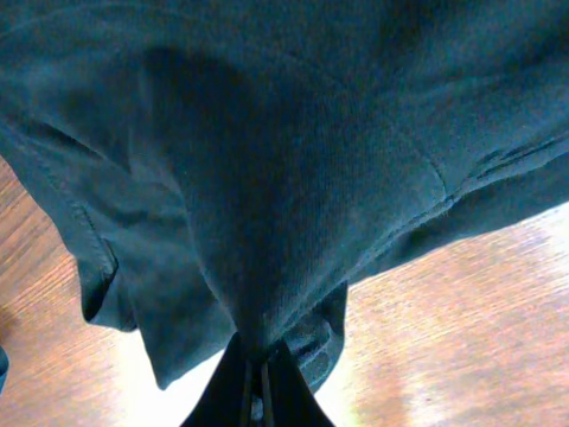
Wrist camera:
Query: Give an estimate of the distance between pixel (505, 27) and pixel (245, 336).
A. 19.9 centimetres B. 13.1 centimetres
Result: B.
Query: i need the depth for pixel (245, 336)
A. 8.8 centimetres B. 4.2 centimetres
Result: A.
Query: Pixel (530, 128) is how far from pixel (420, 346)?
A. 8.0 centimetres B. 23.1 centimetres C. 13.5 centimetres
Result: C.
